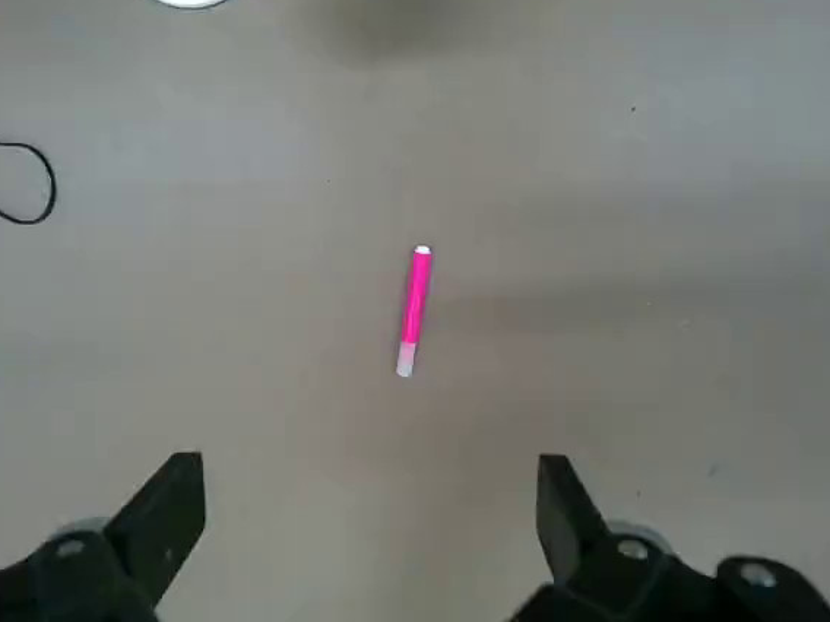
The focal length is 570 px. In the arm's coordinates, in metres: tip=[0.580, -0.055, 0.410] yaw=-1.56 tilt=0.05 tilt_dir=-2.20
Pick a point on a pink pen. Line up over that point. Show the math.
Pink pen: at (414, 308)
Where the gripper would land: (386, 266)
Gap right in the image ≈ 0.027 m
Gap up in the image ≈ -0.040 m
Image right, in the arm's axes = (cos(yaw), sin(yaw)) = (cos(-1.56), sin(-1.56)) = (0.011, -1.000)
Image up, in the arm's axes = (-sin(yaw), cos(yaw)) = (1.000, 0.011)
Move = gap right * image right + gap up * image up = 0.027 * (0.011, -1.000) + (-0.040) * (1.000, 0.011) = (-0.040, -0.027) m
Goal = tip + move = (0.580, -0.055) + (-0.040, -0.027) = (0.540, -0.082) m
Length of the move = sqrt((-0.040)^2 + (-0.027)^2) = 0.048 m
Already lined up (within 0.02 m)? 0.048 >= 0.02, so no
